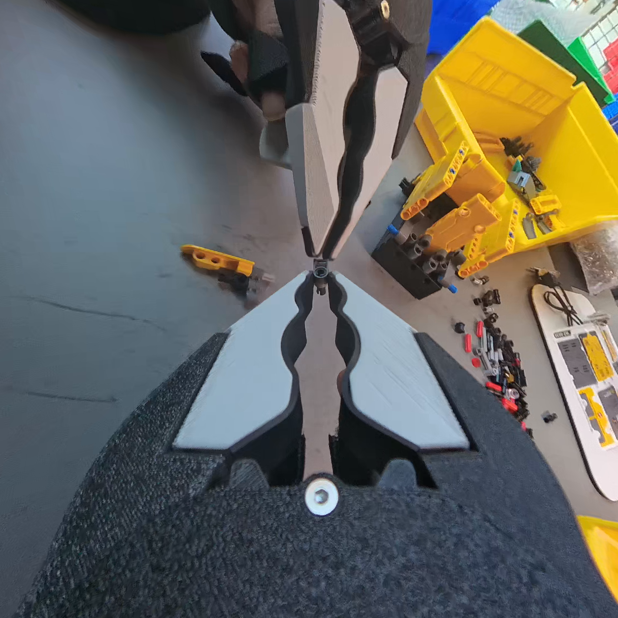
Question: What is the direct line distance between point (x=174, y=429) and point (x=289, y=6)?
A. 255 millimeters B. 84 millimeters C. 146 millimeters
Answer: C

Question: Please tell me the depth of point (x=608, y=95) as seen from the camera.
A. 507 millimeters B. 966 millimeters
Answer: A

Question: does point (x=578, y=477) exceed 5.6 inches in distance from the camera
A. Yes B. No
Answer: A

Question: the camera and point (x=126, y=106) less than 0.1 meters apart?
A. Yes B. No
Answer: B

